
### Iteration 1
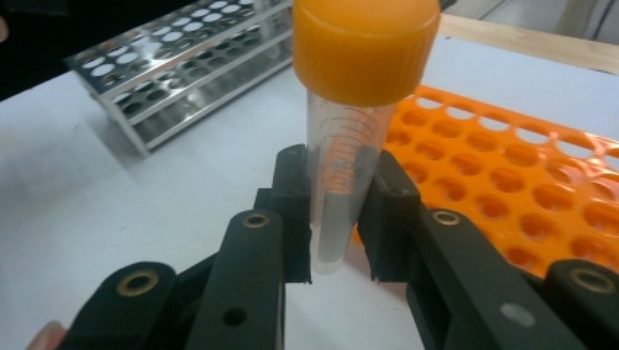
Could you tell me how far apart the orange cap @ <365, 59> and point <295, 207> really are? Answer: Around 42 millimetres.

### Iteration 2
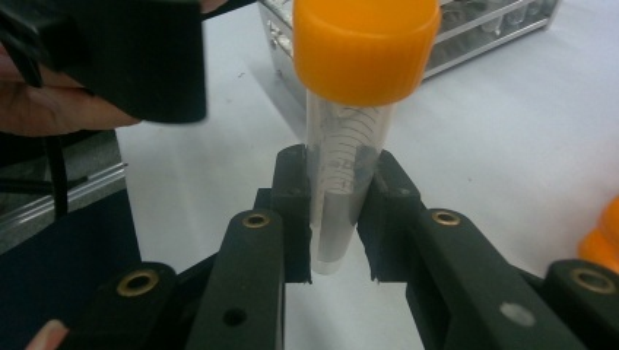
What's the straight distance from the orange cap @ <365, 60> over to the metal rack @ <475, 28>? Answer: Around 277 millimetres.
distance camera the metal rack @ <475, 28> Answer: Around 266 millimetres.
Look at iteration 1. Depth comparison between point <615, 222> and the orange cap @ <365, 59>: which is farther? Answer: Point <615, 222>.
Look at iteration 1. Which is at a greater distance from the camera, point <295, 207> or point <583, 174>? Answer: Point <583, 174>.

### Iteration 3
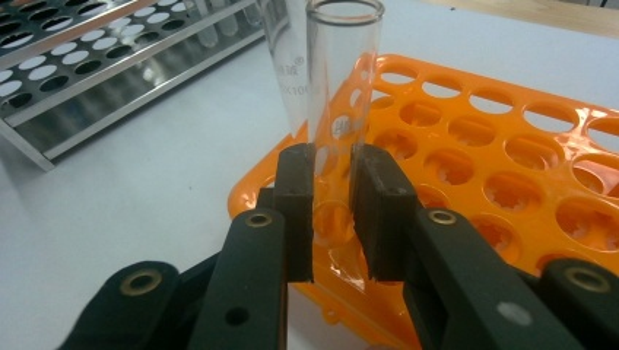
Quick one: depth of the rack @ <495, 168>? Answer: Around 115 millimetres.
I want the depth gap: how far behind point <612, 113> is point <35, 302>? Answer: Around 32 millimetres.
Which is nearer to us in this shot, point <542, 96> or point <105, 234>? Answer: Point <542, 96>.
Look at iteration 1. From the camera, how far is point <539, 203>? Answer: Around 166 millimetres.

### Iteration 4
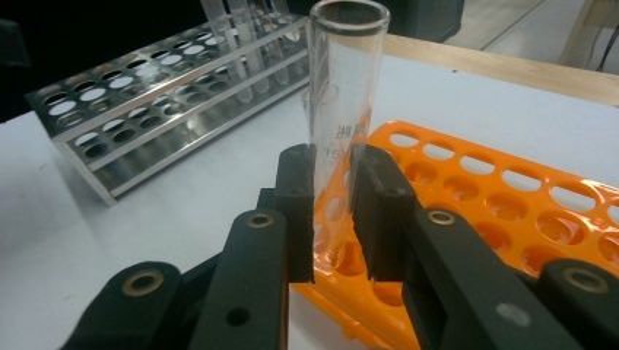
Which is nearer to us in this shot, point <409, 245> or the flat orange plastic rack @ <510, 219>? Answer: Point <409, 245>.
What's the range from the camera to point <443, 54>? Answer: Around 418 millimetres.
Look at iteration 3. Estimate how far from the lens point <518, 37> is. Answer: Around 255 millimetres.
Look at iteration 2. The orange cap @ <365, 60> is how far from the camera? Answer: Around 47 millimetres.
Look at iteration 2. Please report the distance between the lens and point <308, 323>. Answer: Around 167 millimetres.
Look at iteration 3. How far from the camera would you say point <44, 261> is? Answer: Around 171 millimetres.
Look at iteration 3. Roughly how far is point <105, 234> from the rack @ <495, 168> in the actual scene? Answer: Around 197 millimetres.
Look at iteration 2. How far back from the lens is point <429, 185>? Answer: Around 209 millimetres.
